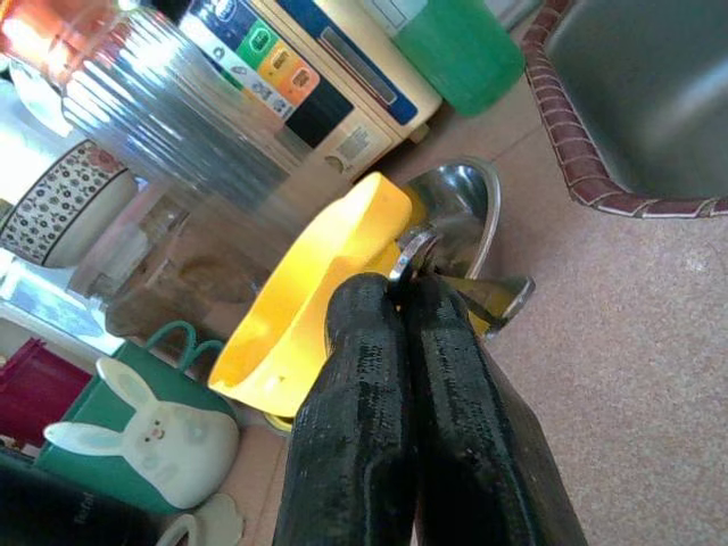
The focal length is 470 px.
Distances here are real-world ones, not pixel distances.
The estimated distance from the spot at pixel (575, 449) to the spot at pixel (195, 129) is 29 centimetres.
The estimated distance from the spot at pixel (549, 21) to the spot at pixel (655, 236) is 28 centimetres.
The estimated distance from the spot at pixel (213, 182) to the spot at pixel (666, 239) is 27 centimetres.
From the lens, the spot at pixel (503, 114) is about 29 centimetres away.
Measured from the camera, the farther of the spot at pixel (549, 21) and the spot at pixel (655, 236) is the spot at pixel (549, 21).
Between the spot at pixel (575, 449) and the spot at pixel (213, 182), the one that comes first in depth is the spot at pixel (575, 449).
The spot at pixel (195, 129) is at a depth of 30 centimetres.
